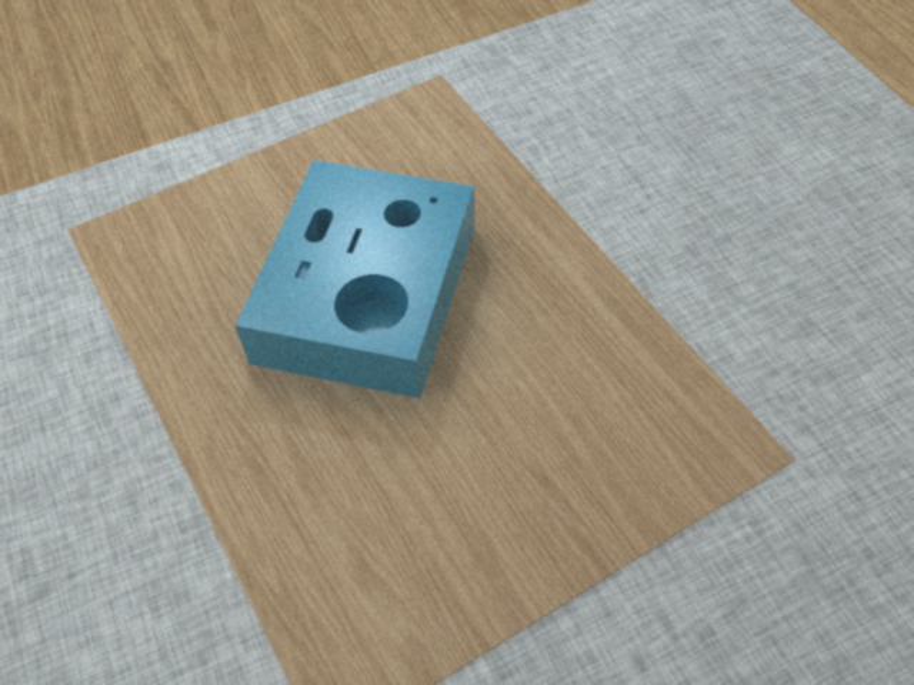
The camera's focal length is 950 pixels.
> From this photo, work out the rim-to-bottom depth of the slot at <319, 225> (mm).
27
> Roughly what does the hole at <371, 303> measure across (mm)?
53
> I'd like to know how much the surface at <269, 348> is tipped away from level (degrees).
90
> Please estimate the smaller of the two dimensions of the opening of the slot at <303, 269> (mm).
8
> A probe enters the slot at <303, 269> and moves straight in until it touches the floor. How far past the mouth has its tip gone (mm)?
5
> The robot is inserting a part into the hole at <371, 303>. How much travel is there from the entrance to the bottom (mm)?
31
